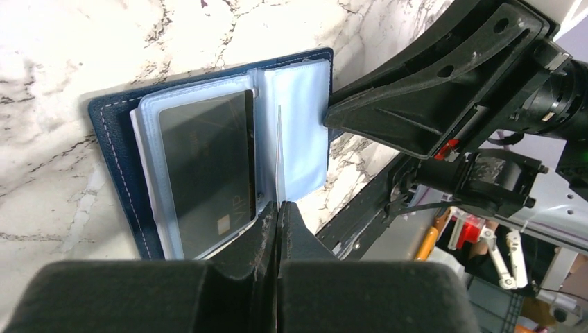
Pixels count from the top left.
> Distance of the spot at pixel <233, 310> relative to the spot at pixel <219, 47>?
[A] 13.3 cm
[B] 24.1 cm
A
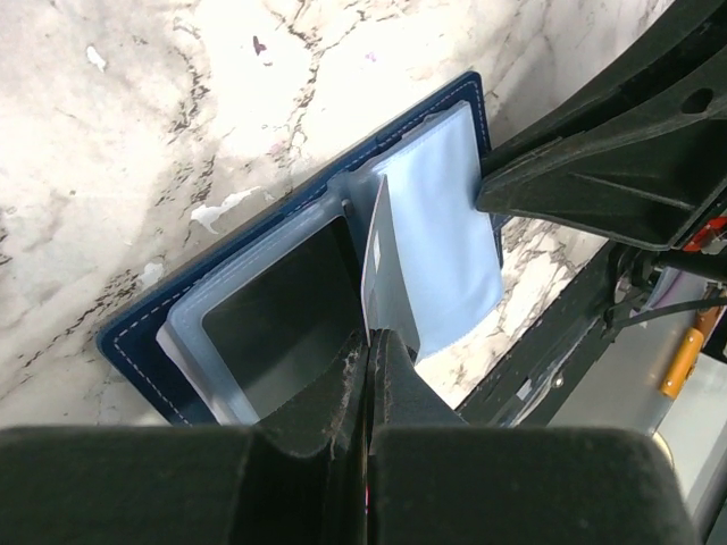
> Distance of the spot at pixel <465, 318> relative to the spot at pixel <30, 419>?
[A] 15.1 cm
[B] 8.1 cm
A
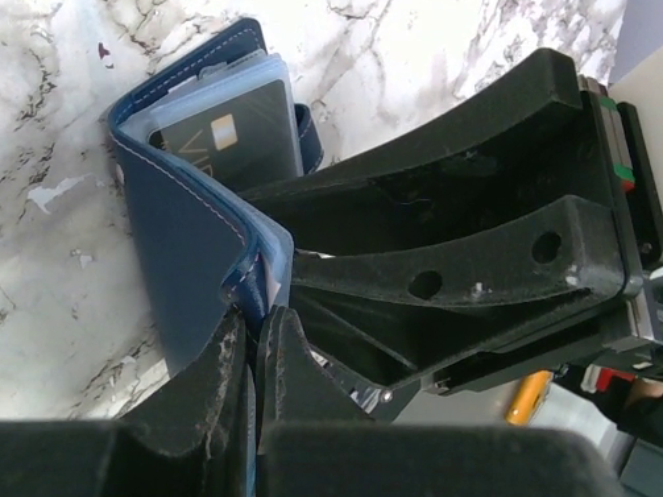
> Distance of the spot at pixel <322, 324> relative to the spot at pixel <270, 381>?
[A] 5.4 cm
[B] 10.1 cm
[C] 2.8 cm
B
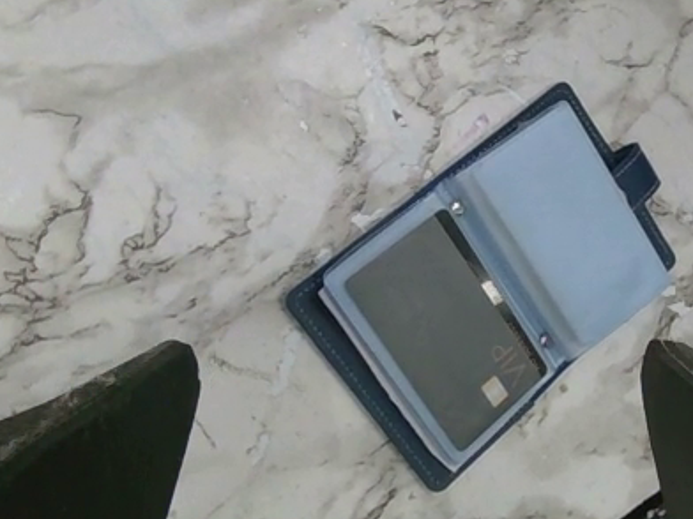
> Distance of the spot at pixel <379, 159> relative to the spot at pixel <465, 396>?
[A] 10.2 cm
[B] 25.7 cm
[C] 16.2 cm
A
